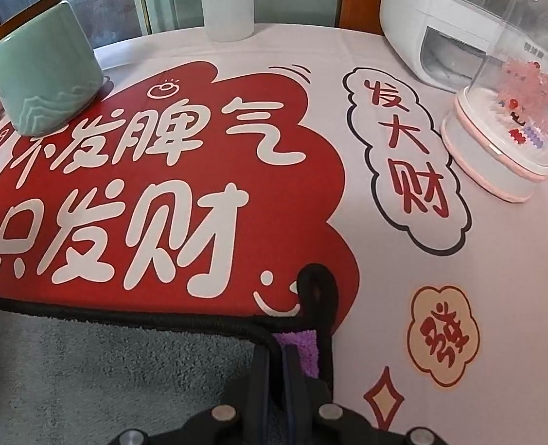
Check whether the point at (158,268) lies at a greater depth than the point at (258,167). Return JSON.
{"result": false}
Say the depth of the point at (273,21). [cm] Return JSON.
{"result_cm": 38.5}
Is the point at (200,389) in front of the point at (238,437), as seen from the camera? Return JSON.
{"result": false}
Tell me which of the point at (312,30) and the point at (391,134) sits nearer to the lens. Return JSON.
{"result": "point at (391,134)"}
